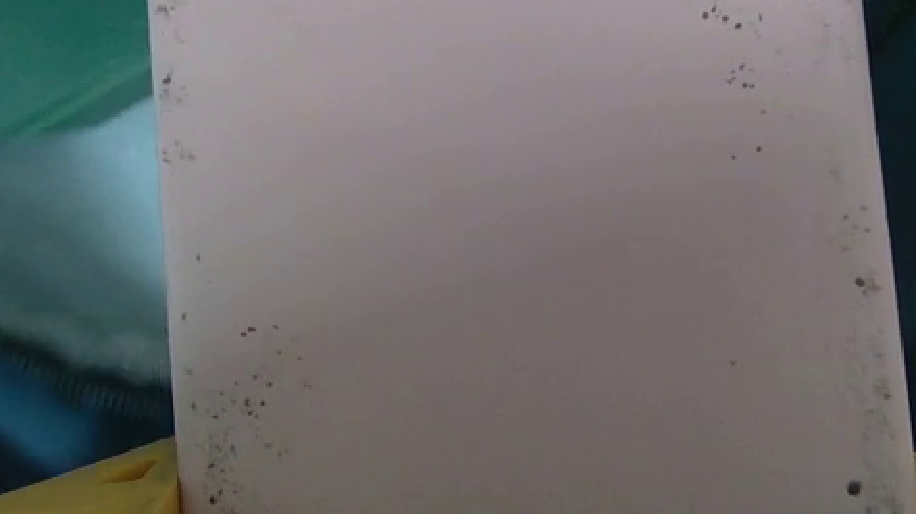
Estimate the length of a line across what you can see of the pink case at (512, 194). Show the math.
Actual span ≈ 6.2 cm
Edge pixels: (165, 216), (880, 171)
Span in pixels = √((880 − 165)² + (216 − 171)²) = 716 px
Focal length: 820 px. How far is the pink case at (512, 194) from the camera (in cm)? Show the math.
Distance from the camera = focal length × actual span / span in pixels = 820 × 6.2 / 716 = 7.1 cm
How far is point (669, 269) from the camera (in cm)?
7.0
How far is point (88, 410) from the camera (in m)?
0.161
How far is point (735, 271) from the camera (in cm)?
7.0
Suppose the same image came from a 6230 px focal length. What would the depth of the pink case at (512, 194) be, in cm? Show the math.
Distance from the camera = focal length × actual span / span in pixels = 6230 × 6.2 / 716 = 53.9 cm
